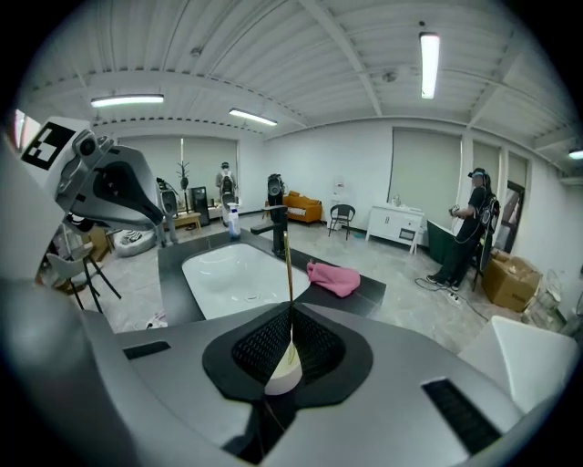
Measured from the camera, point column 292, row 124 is 307.8 cm away.
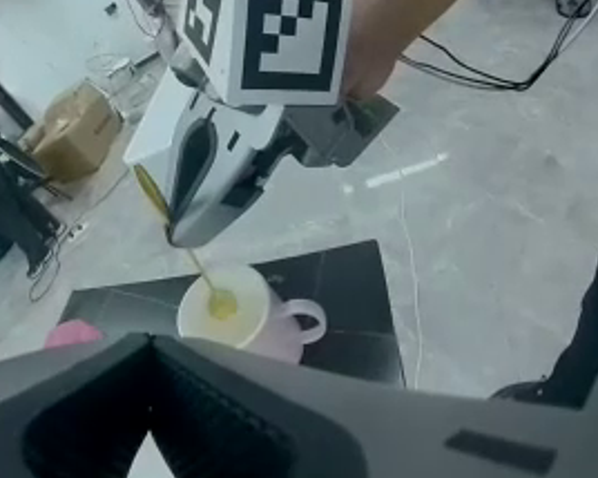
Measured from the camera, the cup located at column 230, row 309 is 26.6 cm away.
